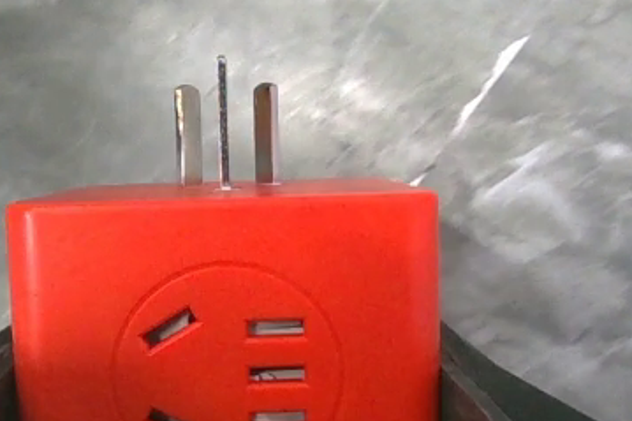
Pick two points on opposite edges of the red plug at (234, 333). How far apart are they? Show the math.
True span: about 5.8 cm
Opposite edges: (14, 342), (439, 326)
Span in pixels = sqrt((439 - 14)^2 + (342 - 326)^2) = 425 px
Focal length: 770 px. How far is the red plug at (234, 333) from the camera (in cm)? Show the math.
Depth = focal length * true span / span in pixels = 770 * 5.8 / 425 = 10.5 cm
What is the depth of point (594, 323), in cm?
17.7
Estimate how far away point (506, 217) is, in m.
0.180
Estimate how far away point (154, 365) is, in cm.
10.1
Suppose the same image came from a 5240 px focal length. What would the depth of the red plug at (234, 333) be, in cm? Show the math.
Depth = focal length * true span / span in pixels = 5240 * 5.8 / 425 = 71.5 cm
